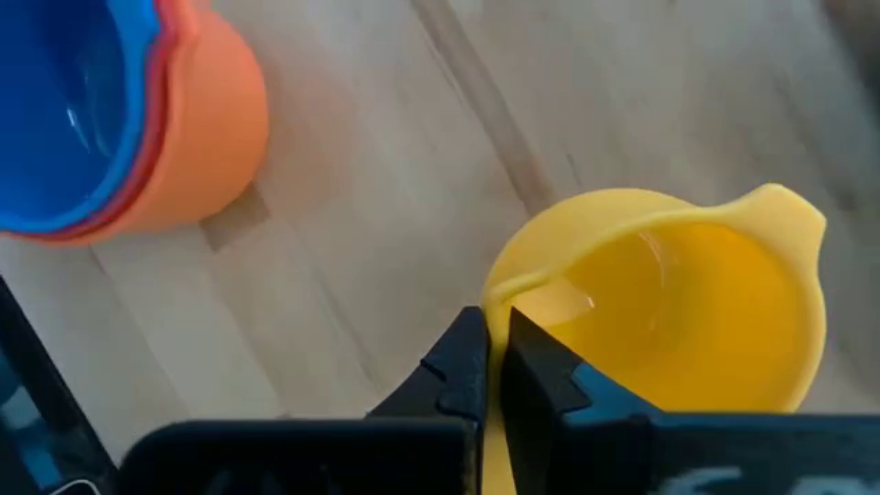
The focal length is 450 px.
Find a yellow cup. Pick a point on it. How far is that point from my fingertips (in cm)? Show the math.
Where the fingertips would meet: pixel (492, 325), depth ≈ 10.9 cm
Yellow cup: pixel (667, 283), depth ≈ 12.8 cm
Ahead = object depth − fingertip depth = 12.8 − 10.9 = 1.9 cm
Right of the fingertips ≈ 5.2 cm
Down from the fingertips ≈ -0.9 cm
Straight-line distance = √(ahead² + right² + down²) = √(1.9² + 5.2² + (-0.9)²) = 5.6 cm
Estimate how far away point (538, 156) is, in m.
0.146
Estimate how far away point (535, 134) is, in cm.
14.6
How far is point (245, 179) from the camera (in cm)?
15.6
